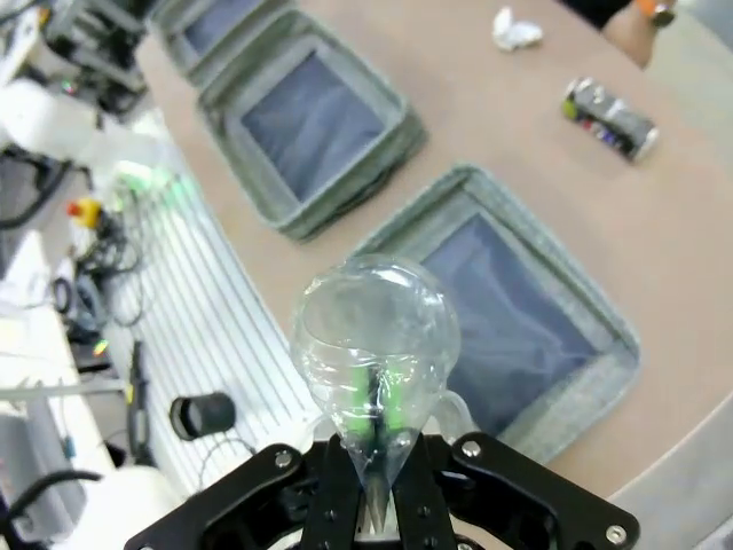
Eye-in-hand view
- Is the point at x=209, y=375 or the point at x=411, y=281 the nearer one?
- the point at x=411, y=281
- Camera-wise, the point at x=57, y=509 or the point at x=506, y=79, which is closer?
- the point at x=506, y=79
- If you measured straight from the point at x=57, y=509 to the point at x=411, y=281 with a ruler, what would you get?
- 44.6in
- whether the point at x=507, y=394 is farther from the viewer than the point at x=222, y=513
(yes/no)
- yes
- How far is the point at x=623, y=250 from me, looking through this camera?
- 16.1in
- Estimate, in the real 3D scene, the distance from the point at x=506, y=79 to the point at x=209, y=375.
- 28.0in
